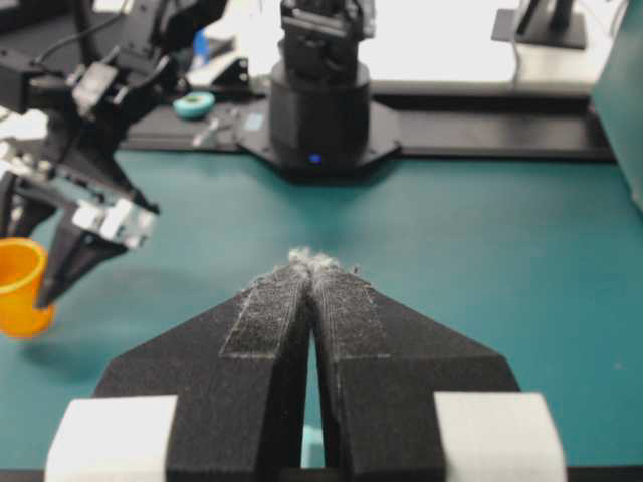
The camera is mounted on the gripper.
Prompt: Say the depth of the spot at pixel (x=342, y=230).
Response: Somewhere near 59.0 cm.

Prompt: How far from the camera would you say the spot at pixel (x=215, y=263) is?
Response: Close to 54.2 cm.

Prompt: I'm wondering how far the spot at pixel (x=253, y=258) is from the spot at pixel (x=429, y=205).
Response: The distance is about 18.8 cm.

